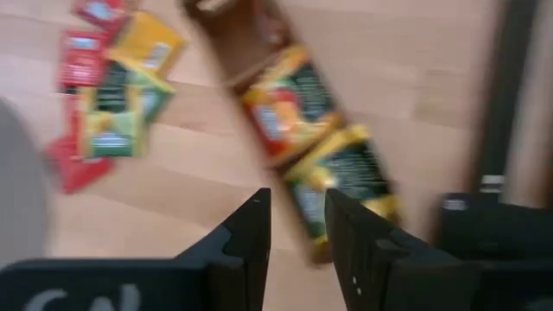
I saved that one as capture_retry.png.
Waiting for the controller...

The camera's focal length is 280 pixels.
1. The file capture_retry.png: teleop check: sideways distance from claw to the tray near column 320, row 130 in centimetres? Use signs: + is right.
+2.3
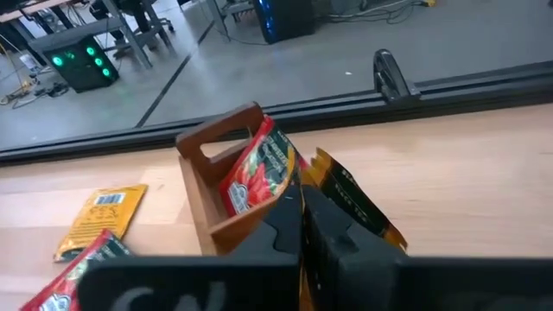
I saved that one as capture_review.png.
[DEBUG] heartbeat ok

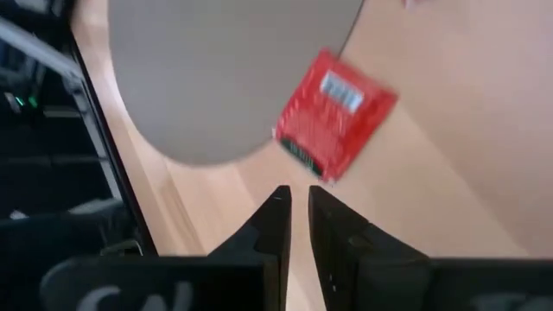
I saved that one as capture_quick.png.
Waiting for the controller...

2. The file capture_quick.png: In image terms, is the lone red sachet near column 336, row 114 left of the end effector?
No.
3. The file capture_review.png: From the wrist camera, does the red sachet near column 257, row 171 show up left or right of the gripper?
left
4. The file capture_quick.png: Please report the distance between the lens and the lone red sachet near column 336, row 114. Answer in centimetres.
19.2
